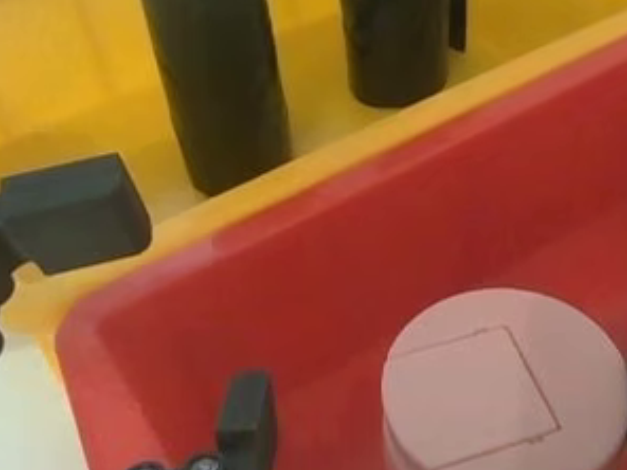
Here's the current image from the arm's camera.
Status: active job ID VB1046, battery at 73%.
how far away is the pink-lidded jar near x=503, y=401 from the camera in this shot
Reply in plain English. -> Roughly 16.3cm.
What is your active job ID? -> VB1046
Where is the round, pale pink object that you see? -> Inside the red container
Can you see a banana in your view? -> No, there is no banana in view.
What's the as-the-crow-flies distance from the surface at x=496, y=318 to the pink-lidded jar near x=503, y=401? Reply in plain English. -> Roughly 1.8cm in a straight line.
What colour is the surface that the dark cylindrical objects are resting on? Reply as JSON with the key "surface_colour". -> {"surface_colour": "yellow"}
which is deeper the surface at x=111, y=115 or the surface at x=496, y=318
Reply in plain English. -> The surface at x=111, y=115, by depth.
